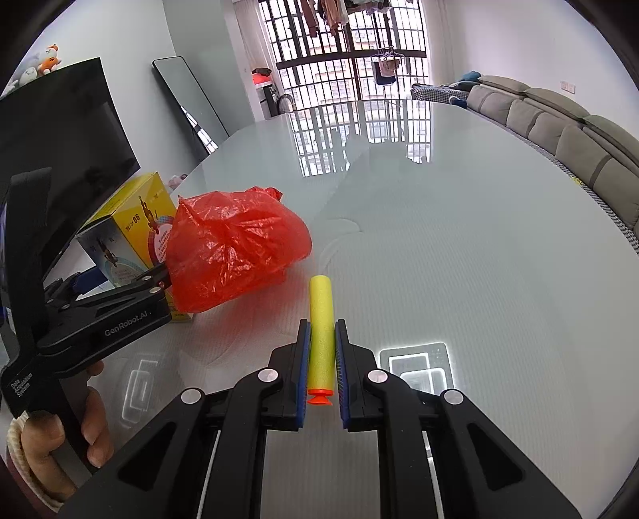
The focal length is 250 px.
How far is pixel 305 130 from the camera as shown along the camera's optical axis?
1.810 feet

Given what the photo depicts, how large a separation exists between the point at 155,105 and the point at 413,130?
5.923ft

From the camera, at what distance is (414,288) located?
0.591ft

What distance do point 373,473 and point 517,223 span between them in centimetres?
27.6

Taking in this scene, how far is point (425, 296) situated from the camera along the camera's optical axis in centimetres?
17.3

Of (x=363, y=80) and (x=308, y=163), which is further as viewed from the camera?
(x=363, y=80)

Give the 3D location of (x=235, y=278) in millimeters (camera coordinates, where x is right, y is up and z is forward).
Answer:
(-53, -4, 148)

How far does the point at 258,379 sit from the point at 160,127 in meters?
1.961

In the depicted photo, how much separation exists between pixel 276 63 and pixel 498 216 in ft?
12.782

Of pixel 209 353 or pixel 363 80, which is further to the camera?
pixel 363 80

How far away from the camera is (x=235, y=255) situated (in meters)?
0.147

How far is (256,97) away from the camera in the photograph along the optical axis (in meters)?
1.885

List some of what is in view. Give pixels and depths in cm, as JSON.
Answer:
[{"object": "box", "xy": [128, 236], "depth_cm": 12.8}, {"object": "bag", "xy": [232, 248], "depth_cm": 14.6}]

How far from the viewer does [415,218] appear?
23.8 centimetres

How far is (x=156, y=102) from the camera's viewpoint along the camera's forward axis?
3.821 ft

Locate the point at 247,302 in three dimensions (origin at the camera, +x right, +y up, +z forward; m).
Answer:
(-0.062, -0.025, 0.201)

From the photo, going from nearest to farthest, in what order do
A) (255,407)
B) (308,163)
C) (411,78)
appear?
(255,407), (308,163), (411,78)

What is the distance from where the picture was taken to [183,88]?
1.289 meters
